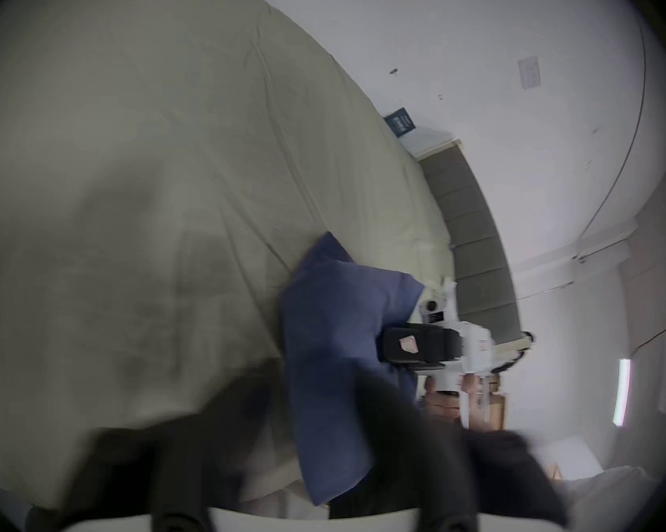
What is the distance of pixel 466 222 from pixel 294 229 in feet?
3.63

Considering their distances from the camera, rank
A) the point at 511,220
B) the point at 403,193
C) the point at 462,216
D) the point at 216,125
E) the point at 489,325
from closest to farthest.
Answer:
the point at 216,125, the point at 403,193, the point at 489,325, the point at 462,216, the point at 511,220

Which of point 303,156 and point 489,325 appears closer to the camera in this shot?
point 303,156

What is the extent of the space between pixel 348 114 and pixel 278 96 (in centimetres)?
22.3

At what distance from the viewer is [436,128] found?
1127 millimetres

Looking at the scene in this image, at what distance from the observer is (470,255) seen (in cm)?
98.3

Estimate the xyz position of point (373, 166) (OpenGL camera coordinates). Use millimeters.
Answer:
(81, 193, -408)

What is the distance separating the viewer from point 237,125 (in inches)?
5.55

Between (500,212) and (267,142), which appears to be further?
(500,212)

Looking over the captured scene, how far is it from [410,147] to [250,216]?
147.7 cm

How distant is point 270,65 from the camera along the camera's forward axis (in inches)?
7.65

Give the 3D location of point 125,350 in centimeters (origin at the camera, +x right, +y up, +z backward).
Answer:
(-8.6, -3.6, -6.3)

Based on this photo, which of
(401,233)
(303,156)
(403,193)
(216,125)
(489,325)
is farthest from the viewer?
(489,325)

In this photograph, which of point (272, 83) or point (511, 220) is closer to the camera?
point (272, 83)

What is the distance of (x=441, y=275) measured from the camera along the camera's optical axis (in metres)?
0.81

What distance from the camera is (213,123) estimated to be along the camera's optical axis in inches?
4.82

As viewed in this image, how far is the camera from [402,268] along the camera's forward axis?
1.349 ft

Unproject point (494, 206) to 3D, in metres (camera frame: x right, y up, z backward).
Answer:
(1.134, 0.403, -1.298)

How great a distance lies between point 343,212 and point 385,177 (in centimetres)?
26.5

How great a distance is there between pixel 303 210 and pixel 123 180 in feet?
0.46

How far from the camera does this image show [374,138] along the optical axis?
483 mm

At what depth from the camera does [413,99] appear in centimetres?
95.0

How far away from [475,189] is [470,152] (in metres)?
0.55
